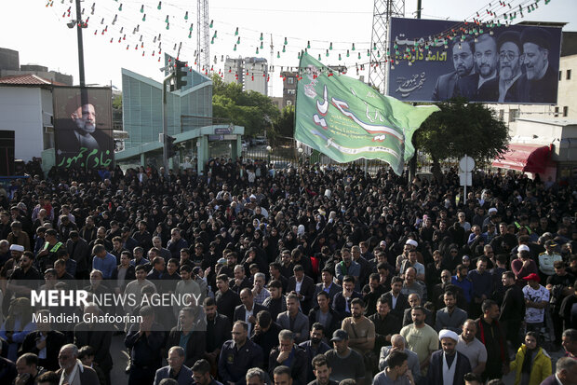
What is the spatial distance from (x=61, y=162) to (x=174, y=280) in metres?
16.8

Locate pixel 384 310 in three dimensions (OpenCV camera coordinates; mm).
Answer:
(1172, 1438, 6336)

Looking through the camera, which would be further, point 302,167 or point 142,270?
point 302,167

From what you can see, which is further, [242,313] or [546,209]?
[546,209]

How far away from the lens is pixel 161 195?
17125mm

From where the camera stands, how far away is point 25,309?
6113 millimetres

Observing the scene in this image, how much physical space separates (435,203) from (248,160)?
10.7m

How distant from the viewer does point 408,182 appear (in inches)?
881

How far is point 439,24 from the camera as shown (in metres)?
26.2

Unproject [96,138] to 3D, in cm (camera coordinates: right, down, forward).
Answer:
(-842, -236, 2280)

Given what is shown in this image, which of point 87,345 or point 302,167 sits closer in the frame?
point 87,345

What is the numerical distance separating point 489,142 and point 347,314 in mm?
18512

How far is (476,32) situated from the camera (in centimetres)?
2500

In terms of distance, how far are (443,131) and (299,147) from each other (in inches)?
853

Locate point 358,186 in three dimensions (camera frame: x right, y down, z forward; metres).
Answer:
(2.44, -0.19, 18.05)

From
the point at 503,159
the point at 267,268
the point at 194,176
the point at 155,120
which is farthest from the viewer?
the point at 155,120

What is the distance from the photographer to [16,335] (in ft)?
19.7

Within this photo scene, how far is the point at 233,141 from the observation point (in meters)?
26.3

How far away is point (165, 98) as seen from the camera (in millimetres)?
16969

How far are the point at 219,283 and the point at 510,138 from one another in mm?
24262

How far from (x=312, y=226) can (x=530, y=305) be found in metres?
5.37

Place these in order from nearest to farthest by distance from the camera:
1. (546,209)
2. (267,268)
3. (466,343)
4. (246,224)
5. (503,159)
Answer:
(466,343)
(267,268)
(246,224)
(546,209)
(503,159)

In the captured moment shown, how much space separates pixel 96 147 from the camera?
2277 centimetres
